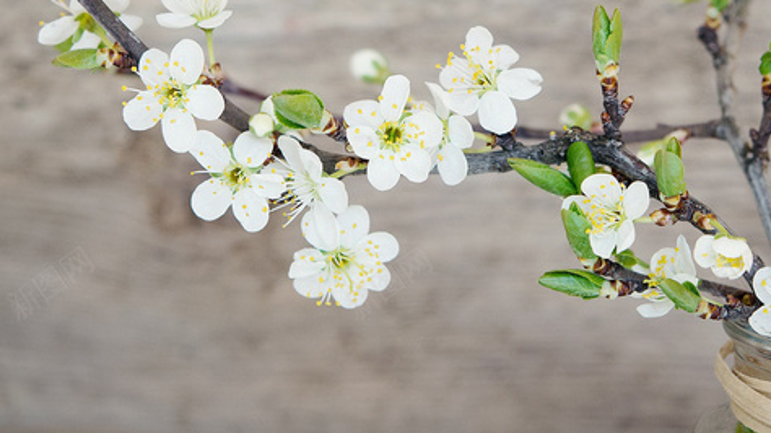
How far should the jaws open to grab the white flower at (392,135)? 2.4 cm
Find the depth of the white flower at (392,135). 30.6 cm
